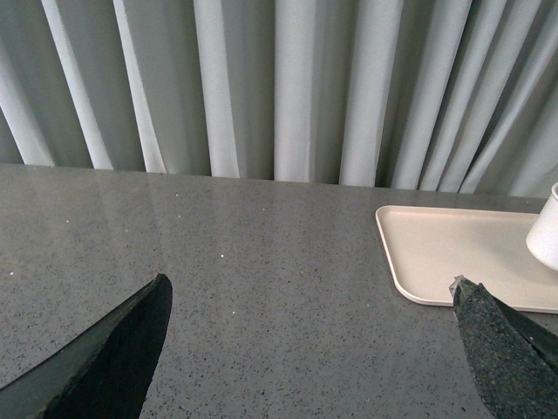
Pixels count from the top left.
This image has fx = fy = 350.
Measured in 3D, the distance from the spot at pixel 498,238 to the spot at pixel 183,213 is 20 in.
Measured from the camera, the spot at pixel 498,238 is 21 in away.
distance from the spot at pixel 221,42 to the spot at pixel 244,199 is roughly 10 in
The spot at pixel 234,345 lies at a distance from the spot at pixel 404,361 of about 7 in.
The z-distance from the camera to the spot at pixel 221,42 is 22 in.
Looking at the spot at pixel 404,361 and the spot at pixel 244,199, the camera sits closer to the spot at pixel 404,361.
